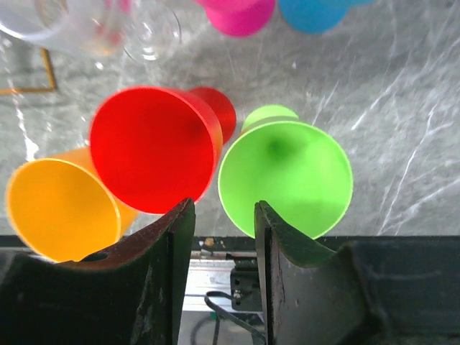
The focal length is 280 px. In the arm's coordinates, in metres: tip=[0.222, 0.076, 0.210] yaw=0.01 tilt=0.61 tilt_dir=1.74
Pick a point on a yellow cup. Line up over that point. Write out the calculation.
Yellow cup: pixel (65, 213)
Going straight down, the gripper lands at: (240, 168)
Offset right in the picture: about -0.144 m
Offset up in the picture: about -0.042 m
Picture right, in the arm's axes = (cos(yaw), sin(yaw)) = (cos(0.01), sin(0.01)) = (1.000, 0.010)
Picture up, in the arm's axes = (-sin(yaw), cos(yaw)) = (-0.010, 1.000)
Move = offset right * picture right + offset up * picture up = -0.144 * (1.000, 0.010) + (-0.042) * (-0.010, 1.000) = (-0.144, -0.043) m
Goal = tip + move = (0.222, 0.076) + (-0.144, -0.043) = (0.078, 0.033) m
Length of the move = sqrt((-0.144)^2 + (-0.043)^2) = 0.150 m
Already lined up (within 0.02 m)? 0.150 >= 0.02, so no
